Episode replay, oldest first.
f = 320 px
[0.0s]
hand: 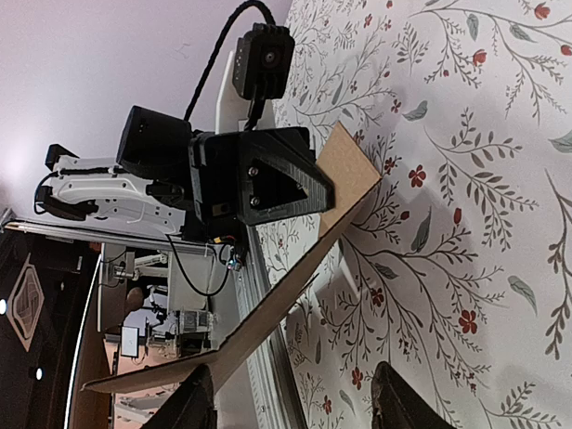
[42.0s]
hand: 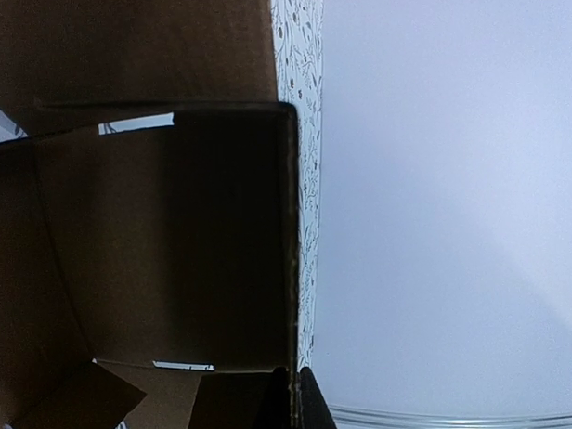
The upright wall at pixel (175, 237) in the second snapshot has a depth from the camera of 12 centimetres.
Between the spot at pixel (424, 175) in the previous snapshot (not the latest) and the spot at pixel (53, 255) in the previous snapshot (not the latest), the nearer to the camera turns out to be the spot at pixel (424, 175) in the previous snapshot (not the latest).
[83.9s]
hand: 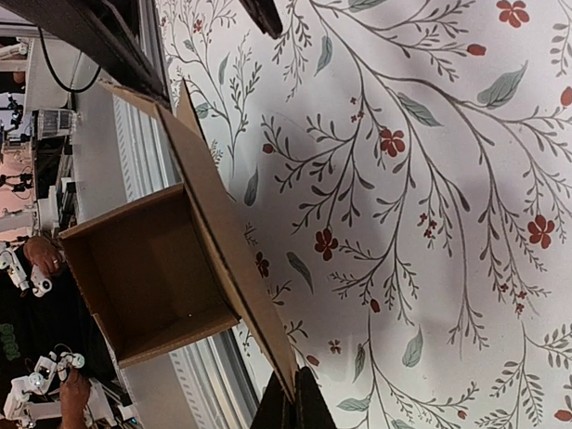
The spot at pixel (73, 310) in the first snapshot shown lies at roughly 406 centimetres from the camera.
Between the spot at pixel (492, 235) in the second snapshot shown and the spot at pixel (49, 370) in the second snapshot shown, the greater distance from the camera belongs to the spot at pixel (492, 235) in the second snapshot shown.
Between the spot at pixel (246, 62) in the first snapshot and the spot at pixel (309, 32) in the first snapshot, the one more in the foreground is the spot at pixel (246, 62) in the first snapshot.
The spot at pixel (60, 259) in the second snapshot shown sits 12 centimetres from the camera.
